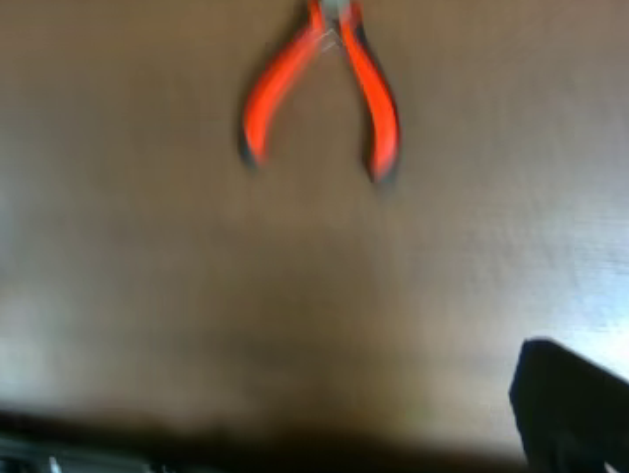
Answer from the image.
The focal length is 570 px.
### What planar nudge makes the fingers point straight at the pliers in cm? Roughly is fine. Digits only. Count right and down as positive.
[+4, -3]

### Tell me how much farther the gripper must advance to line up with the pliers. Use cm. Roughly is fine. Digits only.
19

